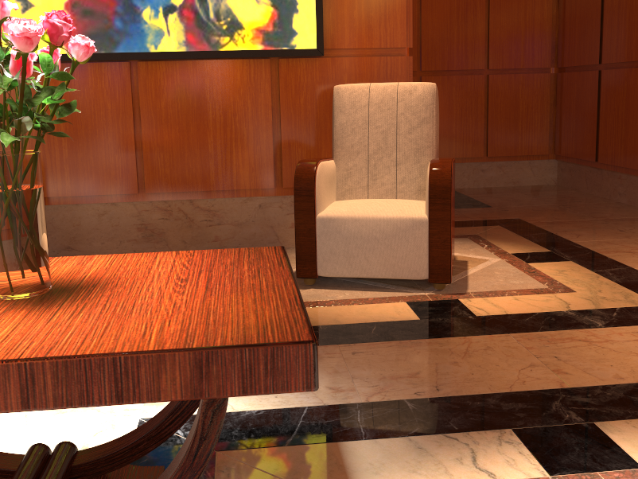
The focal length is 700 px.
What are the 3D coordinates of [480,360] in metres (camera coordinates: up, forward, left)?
(-0.42, 2.45, -0.55)

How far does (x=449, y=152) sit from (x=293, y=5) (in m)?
2.96

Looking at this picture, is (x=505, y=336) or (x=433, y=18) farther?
(x=433, y=18)

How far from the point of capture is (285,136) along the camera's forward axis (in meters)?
4.11

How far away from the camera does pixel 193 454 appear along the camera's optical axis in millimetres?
1292

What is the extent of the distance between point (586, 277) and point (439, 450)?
1926 mm

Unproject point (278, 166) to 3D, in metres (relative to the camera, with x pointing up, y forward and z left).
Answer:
(0.43, 4.16, 0.24)

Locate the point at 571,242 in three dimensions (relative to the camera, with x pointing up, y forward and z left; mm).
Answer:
(-15, 4239, -1510)

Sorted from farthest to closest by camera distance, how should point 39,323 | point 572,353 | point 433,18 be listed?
point 433,18
point 572,353
point 39,323

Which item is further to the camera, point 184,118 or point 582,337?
point 184,118

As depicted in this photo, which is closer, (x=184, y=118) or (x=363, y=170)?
(x=363, y=170)

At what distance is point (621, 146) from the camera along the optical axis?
546 cm

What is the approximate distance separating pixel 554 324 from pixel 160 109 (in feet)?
7.99

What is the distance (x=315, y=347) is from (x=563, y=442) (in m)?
1.06

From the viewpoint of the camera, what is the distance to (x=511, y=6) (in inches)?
247

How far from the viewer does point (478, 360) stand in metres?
2.46

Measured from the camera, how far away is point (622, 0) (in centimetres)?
531

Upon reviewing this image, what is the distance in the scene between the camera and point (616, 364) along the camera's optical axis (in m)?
2.40

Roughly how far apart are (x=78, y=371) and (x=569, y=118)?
5949 millimetres

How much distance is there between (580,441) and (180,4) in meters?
3.03

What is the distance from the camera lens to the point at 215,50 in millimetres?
3900

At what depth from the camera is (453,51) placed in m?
6.30

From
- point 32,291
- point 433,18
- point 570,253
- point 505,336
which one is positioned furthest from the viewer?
point 433,18
